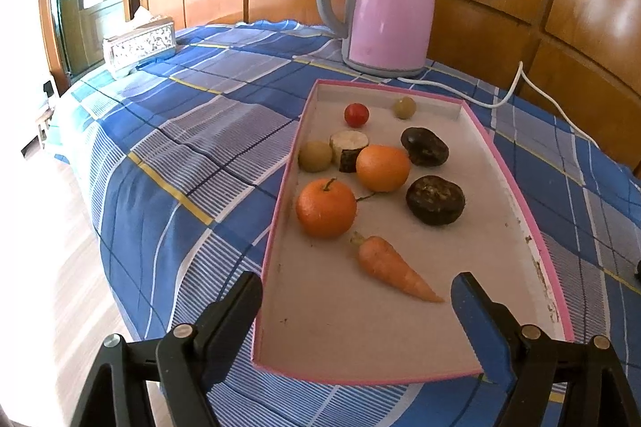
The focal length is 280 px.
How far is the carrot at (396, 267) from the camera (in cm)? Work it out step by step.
Real size ~ 1.9 cm
Edges: (382, 282), (404, 260)
Size in pixels = sqrt((404 - 382)**2 + (282 - 260)**2) = 31 px
Distance = focal length * real size / size in pixels = 280 * 1.9 / 31 = 17.2 cm
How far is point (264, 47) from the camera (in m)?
0.483
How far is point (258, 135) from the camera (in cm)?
26.6
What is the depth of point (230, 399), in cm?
13.2
